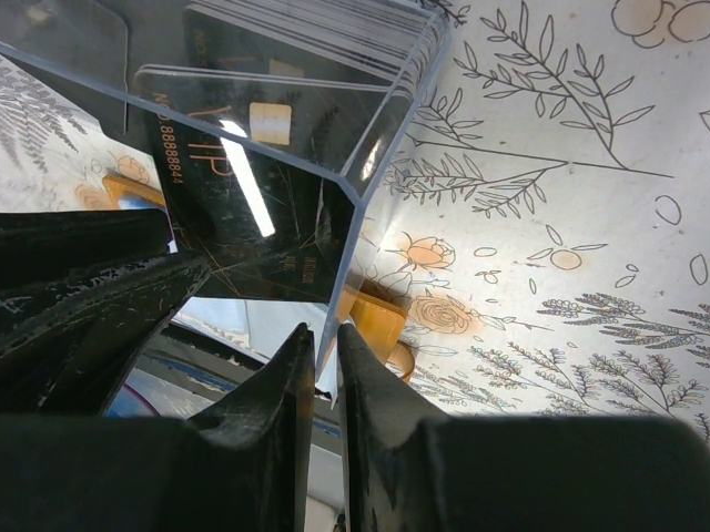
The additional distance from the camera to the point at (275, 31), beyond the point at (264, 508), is 4.3 cm.
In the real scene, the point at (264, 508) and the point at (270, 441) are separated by 0.8 cm, point to point.
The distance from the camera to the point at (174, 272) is 11.4 cm.
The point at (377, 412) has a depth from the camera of 7.9 cm.
